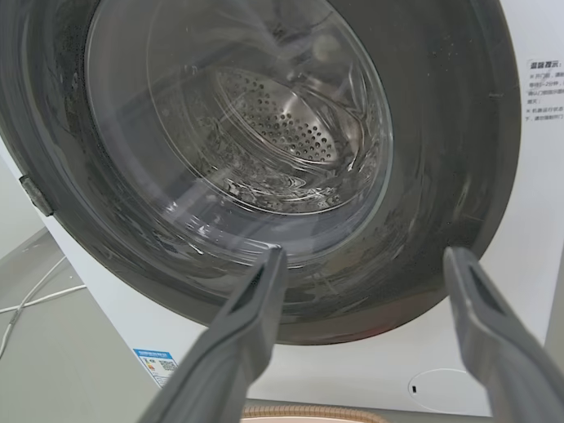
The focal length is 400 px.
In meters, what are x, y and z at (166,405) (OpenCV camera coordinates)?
(-0.020, 0.034, 0.074)

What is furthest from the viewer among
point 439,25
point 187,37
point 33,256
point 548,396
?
point 33,256

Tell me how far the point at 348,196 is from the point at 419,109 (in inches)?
5.63

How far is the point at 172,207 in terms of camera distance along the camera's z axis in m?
0.494

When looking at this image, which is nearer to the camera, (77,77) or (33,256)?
(77,77)

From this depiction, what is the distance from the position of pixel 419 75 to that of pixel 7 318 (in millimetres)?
1246

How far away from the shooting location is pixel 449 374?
497 mm

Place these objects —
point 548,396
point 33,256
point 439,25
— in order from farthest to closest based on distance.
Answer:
point 33,256 → point 439,25 → point 548,396

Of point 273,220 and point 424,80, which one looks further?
point 273,220

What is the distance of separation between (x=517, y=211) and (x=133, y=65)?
1.283ft

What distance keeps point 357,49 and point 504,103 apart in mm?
121

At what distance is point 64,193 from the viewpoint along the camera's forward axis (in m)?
0.482

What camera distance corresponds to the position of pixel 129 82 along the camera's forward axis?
0.441 metres

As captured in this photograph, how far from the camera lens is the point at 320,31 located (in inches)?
13.65

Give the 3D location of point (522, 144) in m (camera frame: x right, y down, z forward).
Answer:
(0.200, -0.057, 0.313)

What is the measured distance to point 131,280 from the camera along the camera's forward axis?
525 mm

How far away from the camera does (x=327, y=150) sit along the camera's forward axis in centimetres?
43.7

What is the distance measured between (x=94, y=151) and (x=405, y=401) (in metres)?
0.512

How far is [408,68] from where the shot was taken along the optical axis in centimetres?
28.7

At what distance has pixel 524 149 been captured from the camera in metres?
0.313

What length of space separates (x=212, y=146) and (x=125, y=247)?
155 millimetres

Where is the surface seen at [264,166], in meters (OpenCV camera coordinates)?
(-0.018, -0.051, 0.474)
